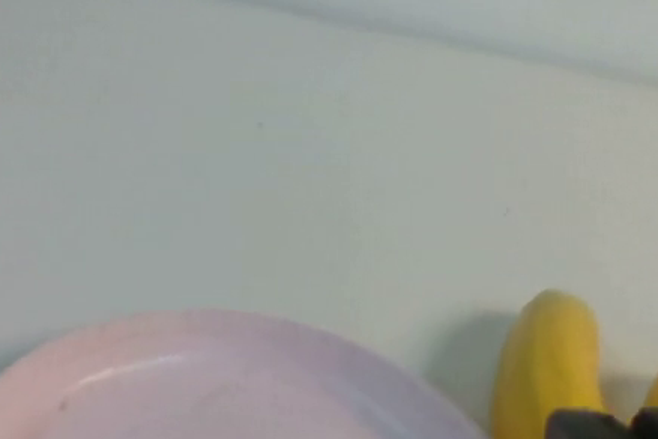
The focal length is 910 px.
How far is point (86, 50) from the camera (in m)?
0.572
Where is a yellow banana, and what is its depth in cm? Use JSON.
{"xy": [550, 352], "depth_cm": 34.9}
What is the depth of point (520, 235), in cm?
50.4
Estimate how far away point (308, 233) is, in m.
0.453
